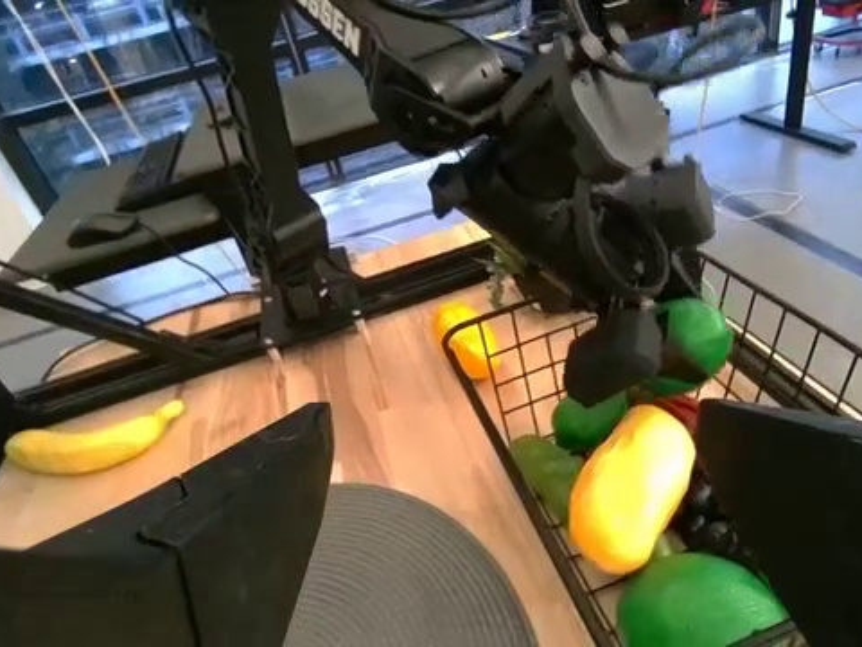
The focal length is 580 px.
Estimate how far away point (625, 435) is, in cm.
37.4
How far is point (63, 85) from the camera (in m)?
2.981
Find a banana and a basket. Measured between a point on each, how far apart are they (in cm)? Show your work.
Banana: at (51, 452), depth ~ 57.8 cm
Basket: at (798, 367), depth ~ 49.6 cm
Gap across the image ~ 70.9 cm
Depth gap = 57.8 - 49.6 = 8.2 cm
Distance = sqrt(gap across the image**2 + depth gap**2) = sqrt(70.9**2 + 8.2**2) = 71.4 cm
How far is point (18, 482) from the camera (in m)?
0.586
